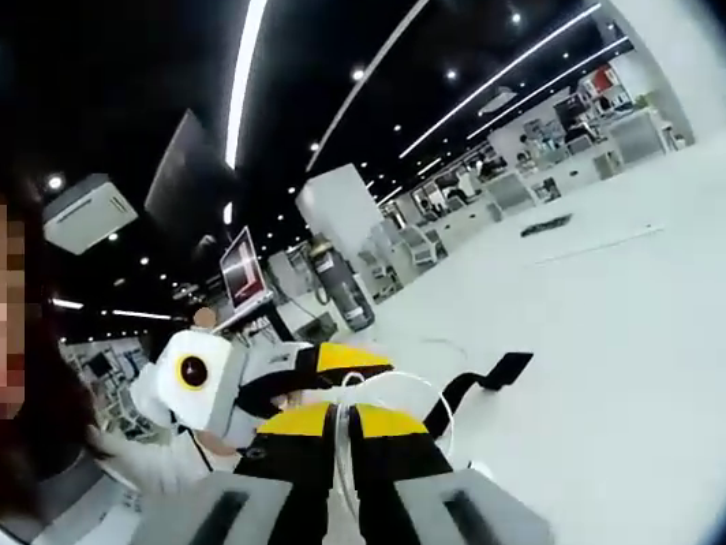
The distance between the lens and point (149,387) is 0.5 ft.
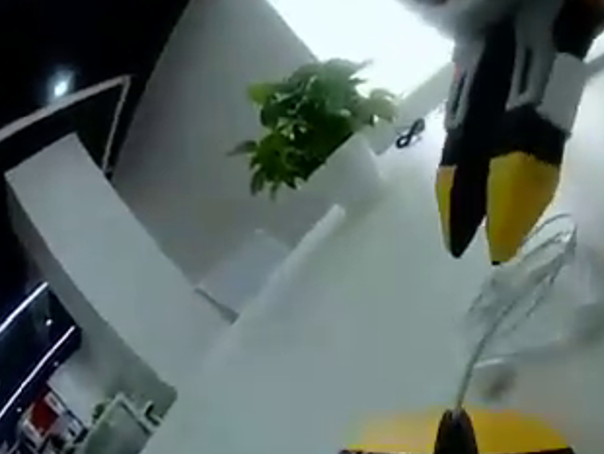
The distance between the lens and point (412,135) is 3.9 ft.
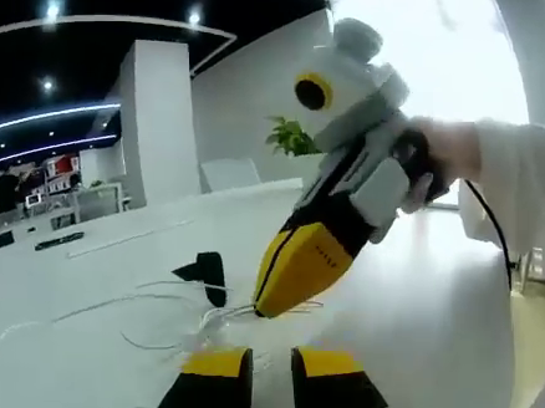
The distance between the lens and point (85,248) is 1.5 ft.
